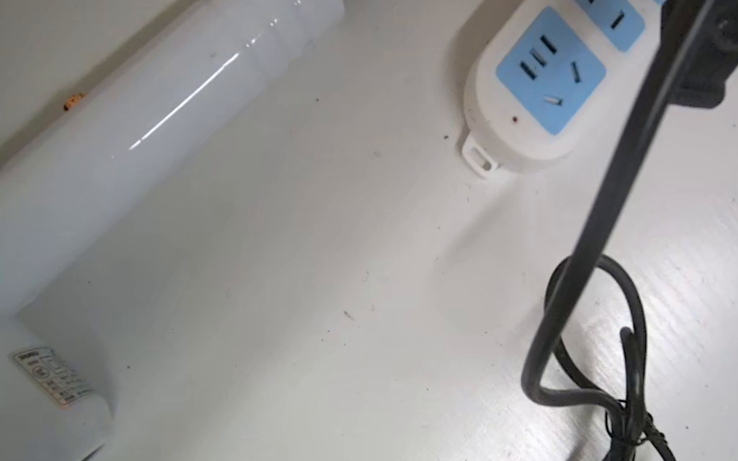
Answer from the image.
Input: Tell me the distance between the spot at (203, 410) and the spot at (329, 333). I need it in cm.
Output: around 5.9 cm
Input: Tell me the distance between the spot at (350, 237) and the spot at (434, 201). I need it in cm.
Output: around 3.9 cm
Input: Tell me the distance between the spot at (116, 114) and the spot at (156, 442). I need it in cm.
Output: around 12.0 cm
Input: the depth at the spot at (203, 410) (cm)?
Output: around 23.3 cm
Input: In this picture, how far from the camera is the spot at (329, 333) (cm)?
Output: around 23.4 cm
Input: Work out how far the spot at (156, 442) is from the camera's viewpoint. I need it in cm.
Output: around 23.3 cm
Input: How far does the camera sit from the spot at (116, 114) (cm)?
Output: around 20.9 cm
